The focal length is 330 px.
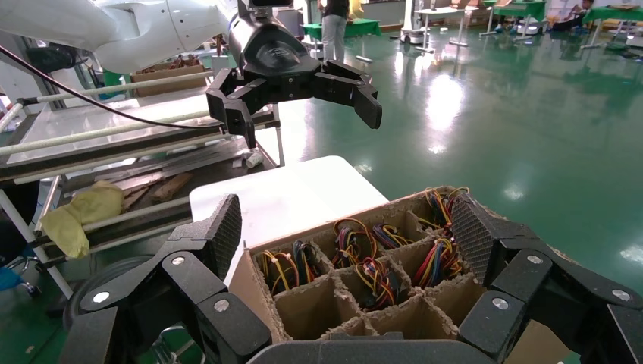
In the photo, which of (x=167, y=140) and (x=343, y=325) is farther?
(x=167, y=140)

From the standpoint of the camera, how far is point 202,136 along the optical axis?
4.503 feet

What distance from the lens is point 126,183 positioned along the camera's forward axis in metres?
1.737

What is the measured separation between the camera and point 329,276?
0.470 m

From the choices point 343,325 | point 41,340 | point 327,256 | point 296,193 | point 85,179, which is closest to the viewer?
point 343,325

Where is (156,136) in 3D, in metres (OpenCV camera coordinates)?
(-0.656, -0.192, 1.291)

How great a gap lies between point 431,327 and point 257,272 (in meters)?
0.245

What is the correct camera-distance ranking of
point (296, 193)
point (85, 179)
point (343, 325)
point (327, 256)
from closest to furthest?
point (343, 325) < point (327, 256) < point (296, 193) < point (85, 179)

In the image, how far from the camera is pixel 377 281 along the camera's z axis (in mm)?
430

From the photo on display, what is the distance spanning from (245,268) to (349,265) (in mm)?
152

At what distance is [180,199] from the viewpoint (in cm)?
150.4

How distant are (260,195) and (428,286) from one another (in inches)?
29.12

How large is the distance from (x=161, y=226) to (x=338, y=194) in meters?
0.875

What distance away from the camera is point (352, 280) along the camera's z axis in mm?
483

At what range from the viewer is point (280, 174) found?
122.3 cm

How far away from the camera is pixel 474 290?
18.59 inches

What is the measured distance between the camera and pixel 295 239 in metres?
0.524

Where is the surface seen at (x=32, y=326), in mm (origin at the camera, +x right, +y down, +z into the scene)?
(-1355, 654, 1524)

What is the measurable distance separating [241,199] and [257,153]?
85.2 centimetres

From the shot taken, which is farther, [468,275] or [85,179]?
[85,179]

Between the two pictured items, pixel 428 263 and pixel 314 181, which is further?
pixel 314 181

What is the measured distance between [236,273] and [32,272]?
1956 millimetres

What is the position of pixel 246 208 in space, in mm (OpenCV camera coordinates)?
(-245, 74, 1053)
